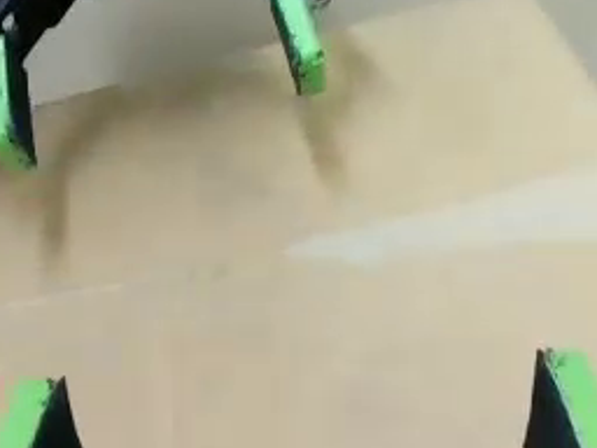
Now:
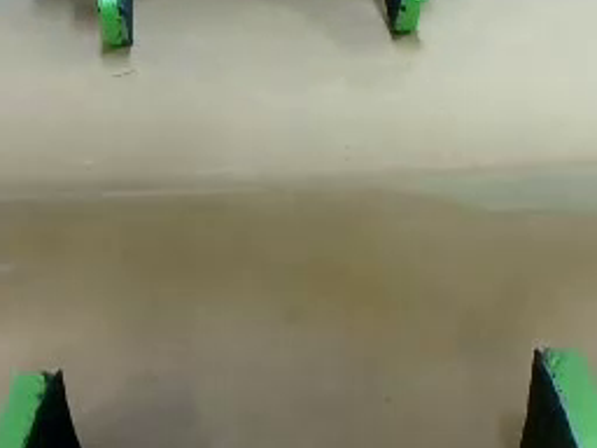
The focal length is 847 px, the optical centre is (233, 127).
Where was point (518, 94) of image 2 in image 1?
[410, 140]
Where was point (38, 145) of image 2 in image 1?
[2, 264]
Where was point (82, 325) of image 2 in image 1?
hidden
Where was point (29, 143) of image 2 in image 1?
out of view
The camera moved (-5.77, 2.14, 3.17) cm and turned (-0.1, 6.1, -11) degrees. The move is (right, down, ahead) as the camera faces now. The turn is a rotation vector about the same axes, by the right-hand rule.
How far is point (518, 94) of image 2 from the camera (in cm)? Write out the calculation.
Match in image 1: (410, 140)
Lens distortion: too large to triangulate
Depth ≈ 23.9 cm
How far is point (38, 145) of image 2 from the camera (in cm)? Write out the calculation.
Match in image 1: (2, 264)
Lens distortion: too large to triangulate
Depth ≈ 22.6 cm
